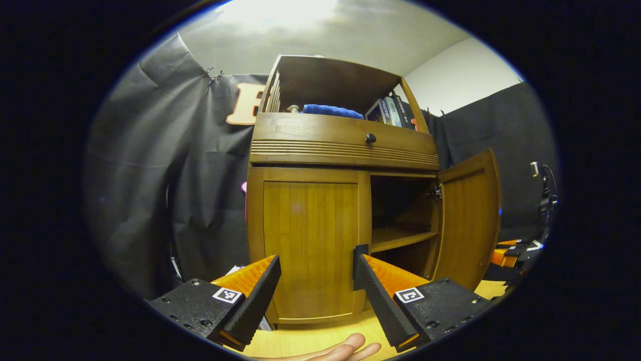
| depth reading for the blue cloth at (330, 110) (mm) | 393 |
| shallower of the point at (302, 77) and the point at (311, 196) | point at (311, 196) |
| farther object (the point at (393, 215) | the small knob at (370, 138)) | point at (393, 215) |
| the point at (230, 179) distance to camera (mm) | 619 |
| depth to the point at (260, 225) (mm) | 287 |
